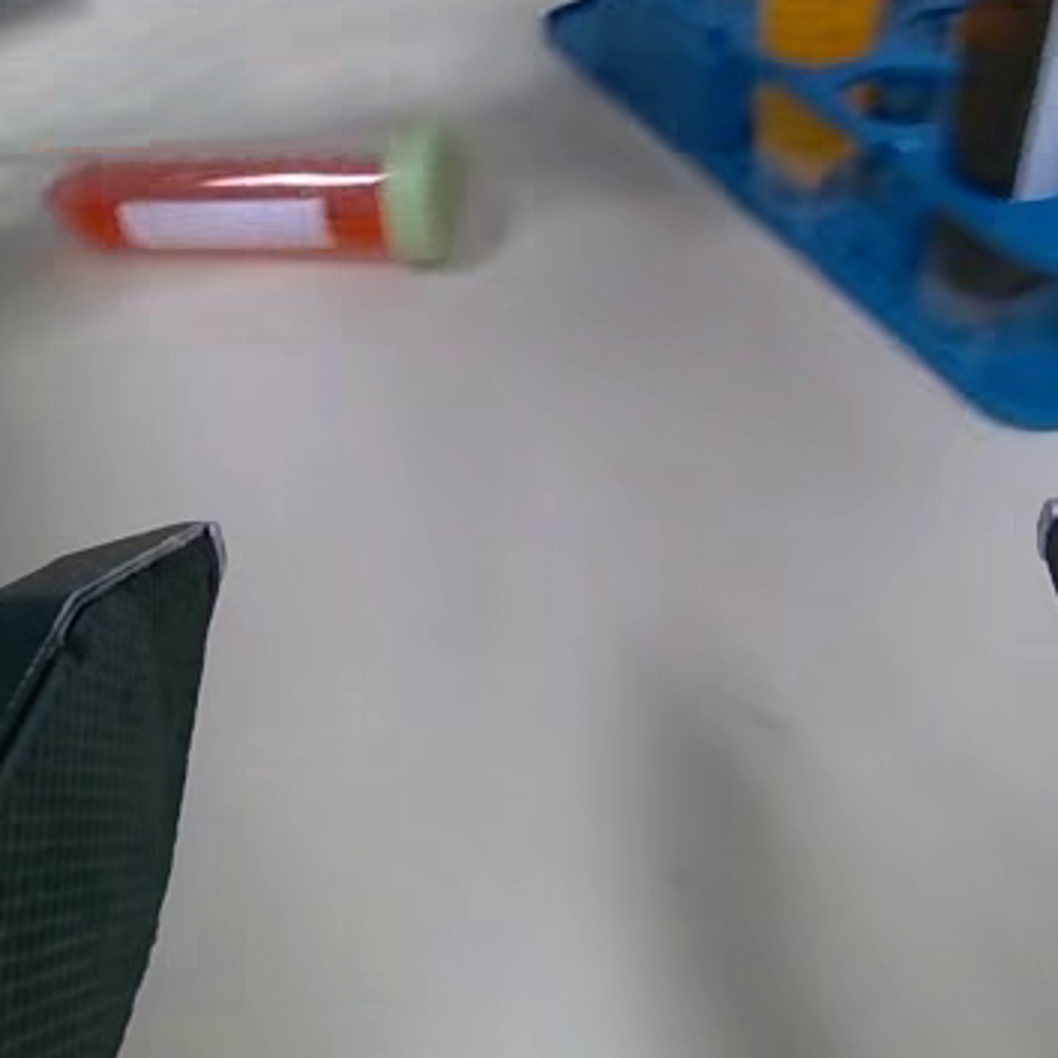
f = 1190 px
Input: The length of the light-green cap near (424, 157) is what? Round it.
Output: Looks like 0.04 meters.
